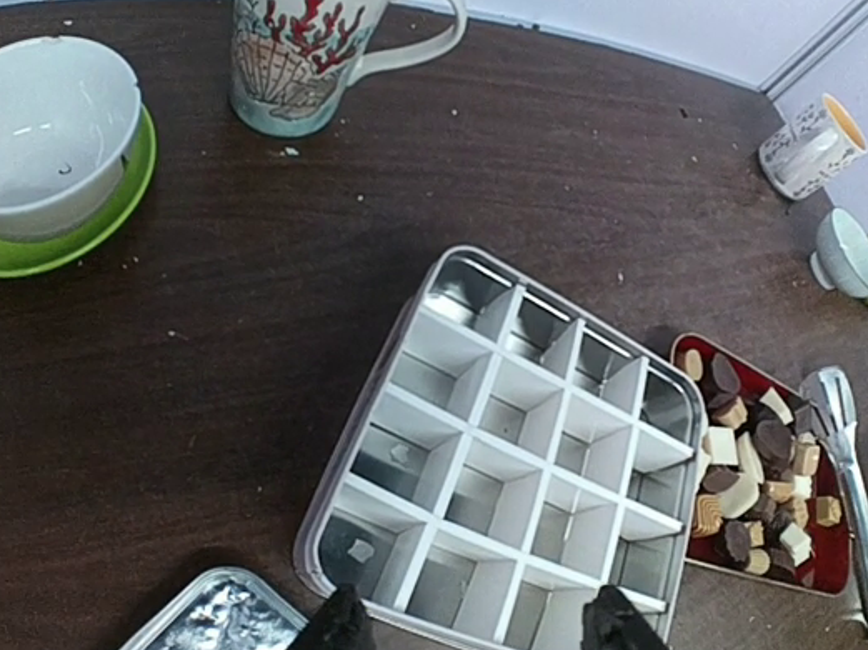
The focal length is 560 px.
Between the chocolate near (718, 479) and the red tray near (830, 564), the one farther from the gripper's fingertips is the red tray.
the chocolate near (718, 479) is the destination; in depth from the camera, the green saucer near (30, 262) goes farther
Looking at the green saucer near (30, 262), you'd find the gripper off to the right in this shot.
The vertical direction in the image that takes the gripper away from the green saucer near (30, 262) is down.
